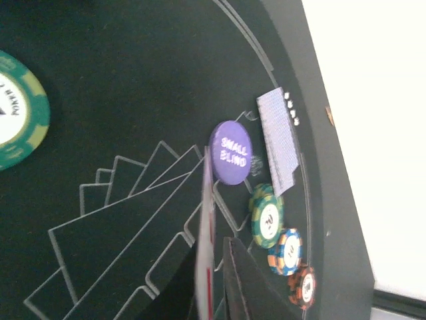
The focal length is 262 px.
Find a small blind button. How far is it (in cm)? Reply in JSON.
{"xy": [231, 152], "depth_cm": 18.8}
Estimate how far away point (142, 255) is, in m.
0.134
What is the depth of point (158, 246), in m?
0.142
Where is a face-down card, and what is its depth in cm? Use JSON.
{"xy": [280, 140], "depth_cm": 24.8}
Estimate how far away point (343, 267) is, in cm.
40.2
